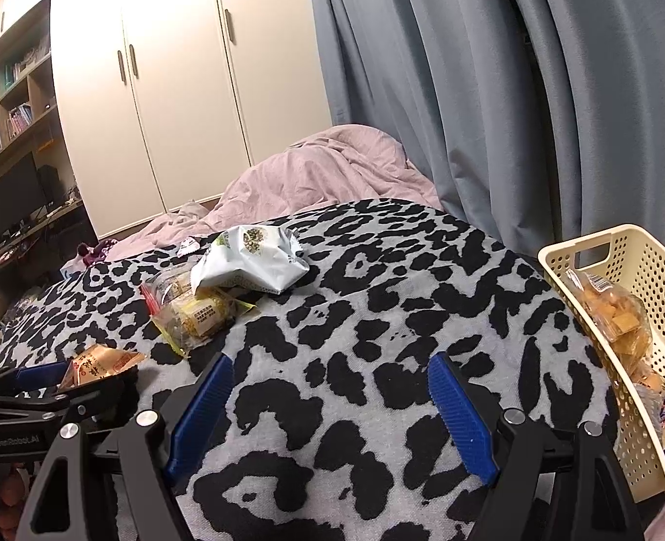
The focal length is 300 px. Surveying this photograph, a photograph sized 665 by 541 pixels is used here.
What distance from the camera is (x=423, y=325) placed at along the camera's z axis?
0.180 m

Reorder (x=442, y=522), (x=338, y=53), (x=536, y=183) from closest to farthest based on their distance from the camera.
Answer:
(x=442, y=522)
(x=536, y=183)
(x=338, y=53)

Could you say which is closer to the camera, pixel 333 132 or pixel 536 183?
pixel 536 183

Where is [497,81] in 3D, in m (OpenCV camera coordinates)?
(0.233, -0.269, 0.314)

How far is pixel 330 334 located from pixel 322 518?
11.5 cm

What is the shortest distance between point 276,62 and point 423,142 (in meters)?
0.771

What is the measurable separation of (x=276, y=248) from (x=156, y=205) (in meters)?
1.297

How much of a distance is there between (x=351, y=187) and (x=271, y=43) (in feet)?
2.724

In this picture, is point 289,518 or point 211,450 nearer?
point 289,518

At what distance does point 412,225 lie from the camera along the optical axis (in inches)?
11.96

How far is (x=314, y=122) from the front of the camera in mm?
1200

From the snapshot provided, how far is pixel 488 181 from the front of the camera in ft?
1.718

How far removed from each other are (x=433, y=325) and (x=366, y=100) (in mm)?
1227

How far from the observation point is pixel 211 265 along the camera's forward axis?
0.208m

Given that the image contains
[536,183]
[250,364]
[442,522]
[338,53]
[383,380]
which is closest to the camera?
[442,522]

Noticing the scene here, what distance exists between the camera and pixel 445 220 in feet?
1.003

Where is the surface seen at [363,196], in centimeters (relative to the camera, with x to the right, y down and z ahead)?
(8.1, -19.5, 77.3)

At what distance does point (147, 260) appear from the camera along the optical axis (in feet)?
1.107

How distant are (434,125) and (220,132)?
92.8cm

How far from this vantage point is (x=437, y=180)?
2.306ft

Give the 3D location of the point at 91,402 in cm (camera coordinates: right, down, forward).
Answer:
(-13.1, 7.1, 11.2)

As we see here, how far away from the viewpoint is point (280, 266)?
225mm

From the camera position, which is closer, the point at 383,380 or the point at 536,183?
the point at 383,380
